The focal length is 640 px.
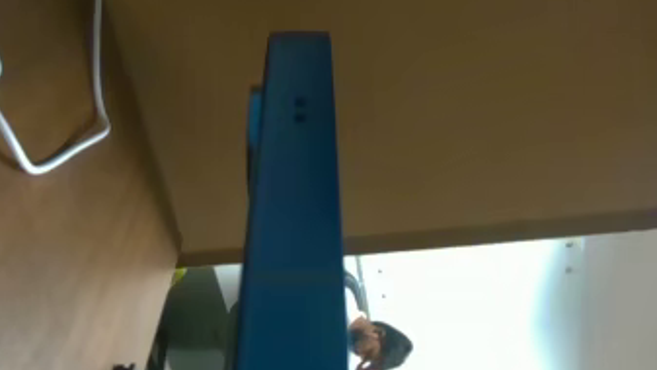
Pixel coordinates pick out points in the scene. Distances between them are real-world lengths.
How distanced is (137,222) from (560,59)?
1.945 feet

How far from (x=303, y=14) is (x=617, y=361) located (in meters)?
3.03

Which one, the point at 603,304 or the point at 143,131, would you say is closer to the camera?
the point at 143,131

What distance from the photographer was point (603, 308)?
3.10 metres

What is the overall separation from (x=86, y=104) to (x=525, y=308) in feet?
9.12

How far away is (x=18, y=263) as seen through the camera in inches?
20.57

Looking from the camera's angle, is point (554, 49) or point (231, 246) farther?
point (231, 246)

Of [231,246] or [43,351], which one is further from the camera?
[231,246]

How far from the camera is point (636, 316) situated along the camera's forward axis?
3.11 m

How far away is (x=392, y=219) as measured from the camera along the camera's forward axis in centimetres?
98.0

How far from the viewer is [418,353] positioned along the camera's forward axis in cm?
321.6

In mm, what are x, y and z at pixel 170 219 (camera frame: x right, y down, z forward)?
(-244, 54, 966)

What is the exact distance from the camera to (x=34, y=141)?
0.59 meters

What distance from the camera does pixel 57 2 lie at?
2.268 feet

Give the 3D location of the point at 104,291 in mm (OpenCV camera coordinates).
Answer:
(-248, 118, 682)

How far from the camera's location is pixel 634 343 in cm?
317.0

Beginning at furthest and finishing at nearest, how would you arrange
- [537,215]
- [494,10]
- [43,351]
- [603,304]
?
[603,304] → [537,215] → [494,10] → [43,351]

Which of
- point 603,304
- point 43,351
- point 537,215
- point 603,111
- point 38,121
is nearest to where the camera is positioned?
point 43,351

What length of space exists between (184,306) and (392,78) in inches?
87.09

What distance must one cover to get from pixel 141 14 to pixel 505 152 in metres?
0.54

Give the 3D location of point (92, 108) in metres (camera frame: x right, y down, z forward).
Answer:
(-0.277, -0.089, 0.738)

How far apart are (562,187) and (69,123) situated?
2.231 feet

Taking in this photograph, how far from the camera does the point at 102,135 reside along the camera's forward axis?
28.25 inches
